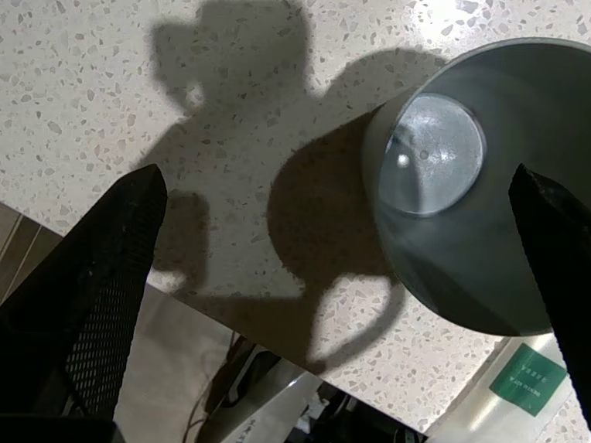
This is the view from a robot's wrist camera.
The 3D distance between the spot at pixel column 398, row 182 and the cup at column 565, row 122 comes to 0.079m.
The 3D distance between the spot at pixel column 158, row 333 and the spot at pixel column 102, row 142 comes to 1.058m.
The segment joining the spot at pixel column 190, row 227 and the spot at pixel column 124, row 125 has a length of 0.056m.
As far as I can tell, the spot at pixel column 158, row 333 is 1.219m from the camera.
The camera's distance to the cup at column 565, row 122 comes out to 0.173m.
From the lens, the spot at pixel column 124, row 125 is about 0.233m away.
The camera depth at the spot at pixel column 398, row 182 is 0.235m.
